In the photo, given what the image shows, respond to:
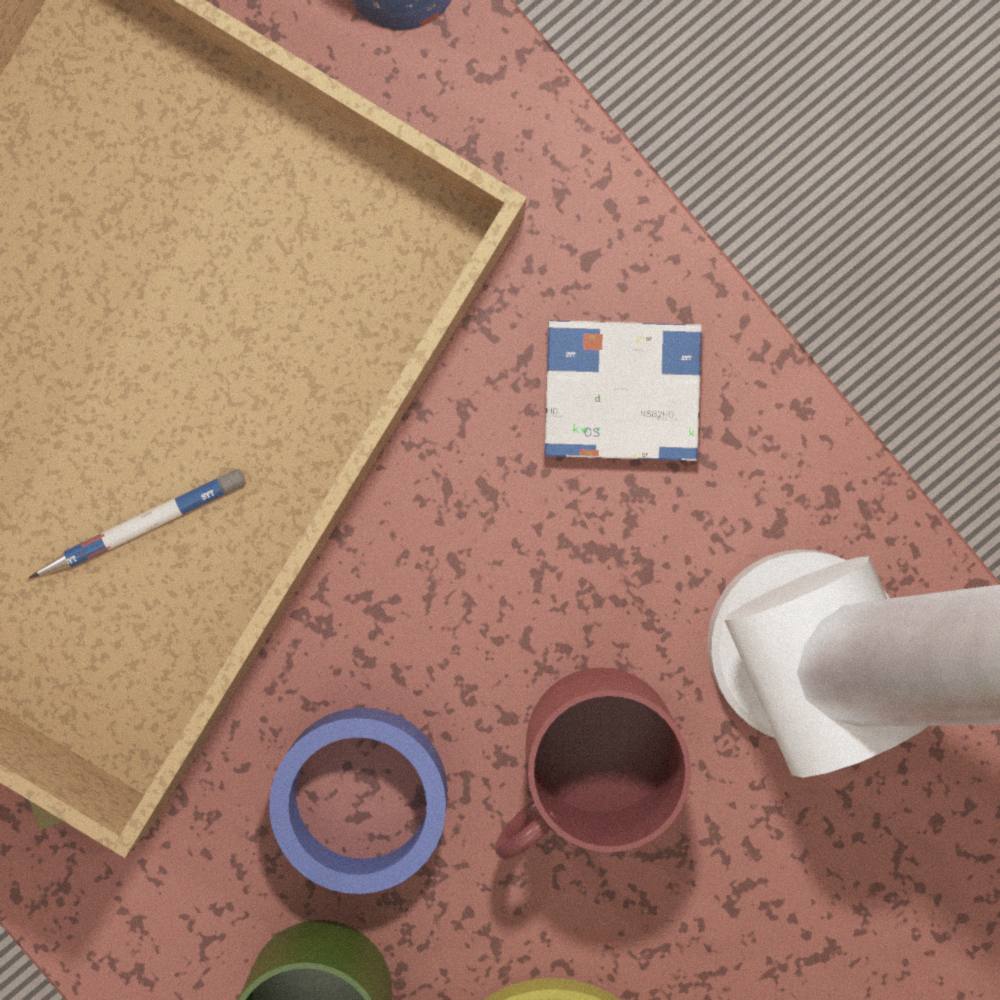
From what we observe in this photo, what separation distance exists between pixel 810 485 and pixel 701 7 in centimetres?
75.9

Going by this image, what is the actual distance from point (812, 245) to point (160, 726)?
0.862 m

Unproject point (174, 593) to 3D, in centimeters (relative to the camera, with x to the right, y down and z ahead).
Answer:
(-18.4, 5.3, 135.3)

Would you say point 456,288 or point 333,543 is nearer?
point 456,288

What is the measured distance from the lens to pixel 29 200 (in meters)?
1.344

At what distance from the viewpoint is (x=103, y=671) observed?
1.355 m

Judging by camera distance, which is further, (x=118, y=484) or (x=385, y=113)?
(x=118, y=484)

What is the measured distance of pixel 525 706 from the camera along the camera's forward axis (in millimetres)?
1358

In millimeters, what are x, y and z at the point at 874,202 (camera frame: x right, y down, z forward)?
(314, -249, 2002)

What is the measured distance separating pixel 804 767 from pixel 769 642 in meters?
0.068

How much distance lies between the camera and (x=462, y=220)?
134.5cm

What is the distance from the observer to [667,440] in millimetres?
1327

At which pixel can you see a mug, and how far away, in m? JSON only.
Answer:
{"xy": [600, 765], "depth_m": 1.355}

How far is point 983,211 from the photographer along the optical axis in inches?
78.84

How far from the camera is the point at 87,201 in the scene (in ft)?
4.411

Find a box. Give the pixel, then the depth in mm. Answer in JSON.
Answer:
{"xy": [622, 390], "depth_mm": 1326}

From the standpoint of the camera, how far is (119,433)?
53.13 inches

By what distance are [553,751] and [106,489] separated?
0.962 feet

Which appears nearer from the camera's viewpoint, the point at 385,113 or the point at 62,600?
the point at 385,113
